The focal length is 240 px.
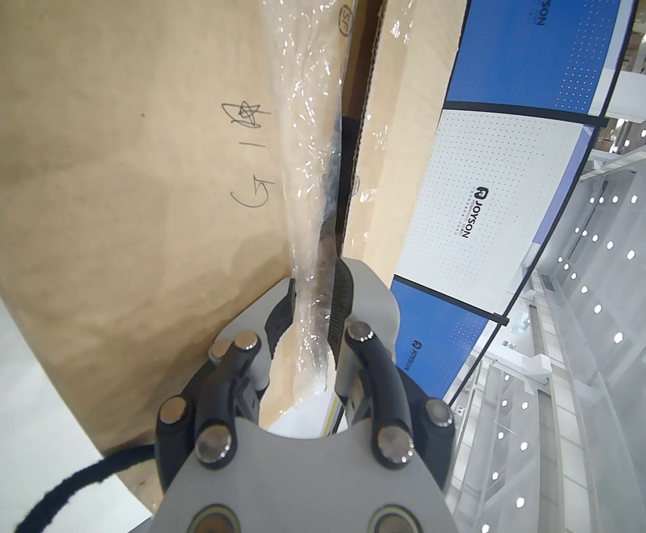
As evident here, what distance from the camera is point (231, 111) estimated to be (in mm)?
74

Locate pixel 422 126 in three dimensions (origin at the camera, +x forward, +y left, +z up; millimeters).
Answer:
(162, -74, 98)

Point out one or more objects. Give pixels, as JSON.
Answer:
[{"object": "clear tape strip", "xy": [303, 202]}]

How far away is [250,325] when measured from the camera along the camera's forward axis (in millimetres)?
96

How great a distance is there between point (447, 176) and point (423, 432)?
2226 mm

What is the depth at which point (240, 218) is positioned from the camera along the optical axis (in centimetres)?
9.2

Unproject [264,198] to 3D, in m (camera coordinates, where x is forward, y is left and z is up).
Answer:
(0.097, 0.020, 0.028)

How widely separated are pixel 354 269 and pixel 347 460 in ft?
0.244

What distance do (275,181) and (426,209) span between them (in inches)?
87.06

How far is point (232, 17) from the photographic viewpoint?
0.207ft

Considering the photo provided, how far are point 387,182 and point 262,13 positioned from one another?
4.35 inches

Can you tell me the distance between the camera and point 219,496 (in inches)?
1.95

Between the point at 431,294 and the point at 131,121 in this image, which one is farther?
the point at 431,294

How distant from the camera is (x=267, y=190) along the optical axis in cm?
9.7

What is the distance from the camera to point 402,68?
0.394ft

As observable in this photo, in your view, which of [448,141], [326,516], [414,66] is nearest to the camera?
[326,516]

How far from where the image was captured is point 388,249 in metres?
0.203

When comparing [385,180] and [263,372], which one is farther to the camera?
[385,180]
